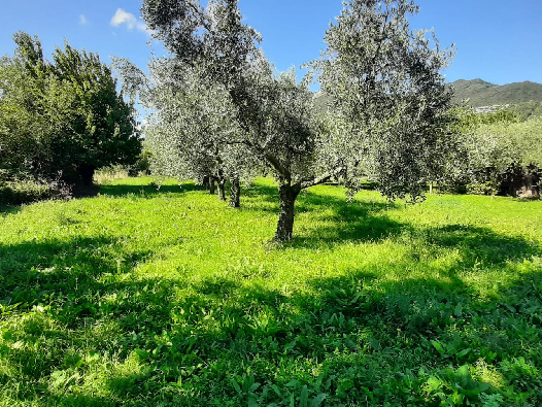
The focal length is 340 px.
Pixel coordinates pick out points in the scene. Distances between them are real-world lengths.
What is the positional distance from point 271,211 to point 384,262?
36.1 ft

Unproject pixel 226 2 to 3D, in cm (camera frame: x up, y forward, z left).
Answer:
(700, 1146, 154)

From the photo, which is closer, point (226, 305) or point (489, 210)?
point (226, 305)

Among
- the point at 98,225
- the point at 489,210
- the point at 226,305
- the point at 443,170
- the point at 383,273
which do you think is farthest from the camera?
the point at 489,210

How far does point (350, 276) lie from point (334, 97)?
22.2 ft

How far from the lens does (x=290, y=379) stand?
558 centimetres

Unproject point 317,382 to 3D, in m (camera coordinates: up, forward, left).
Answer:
(-2.82, 5.36, -0.75)

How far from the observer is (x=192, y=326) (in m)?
7.22

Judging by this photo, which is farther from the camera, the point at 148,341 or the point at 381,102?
the point at 381,102

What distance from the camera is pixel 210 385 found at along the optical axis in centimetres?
545

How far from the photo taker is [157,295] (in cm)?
853

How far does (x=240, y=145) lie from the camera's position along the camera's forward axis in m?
12.7

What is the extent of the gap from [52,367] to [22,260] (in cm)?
623

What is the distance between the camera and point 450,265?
10.9 metres

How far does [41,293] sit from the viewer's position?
27.2 ft

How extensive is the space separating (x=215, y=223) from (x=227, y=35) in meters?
9.12

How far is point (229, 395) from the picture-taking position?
5.30m

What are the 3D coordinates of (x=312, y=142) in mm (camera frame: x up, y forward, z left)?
(2517, 13651, -1736)

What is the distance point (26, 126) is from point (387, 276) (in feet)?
99.9

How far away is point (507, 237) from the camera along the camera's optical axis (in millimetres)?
15763

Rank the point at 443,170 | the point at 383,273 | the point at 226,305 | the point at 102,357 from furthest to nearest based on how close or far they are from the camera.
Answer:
the point at 443,170 → the point at 383,273 → the point at 226,305 → the point at 102,357

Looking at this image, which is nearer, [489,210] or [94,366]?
[94,366]

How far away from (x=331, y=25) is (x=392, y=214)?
12.7m
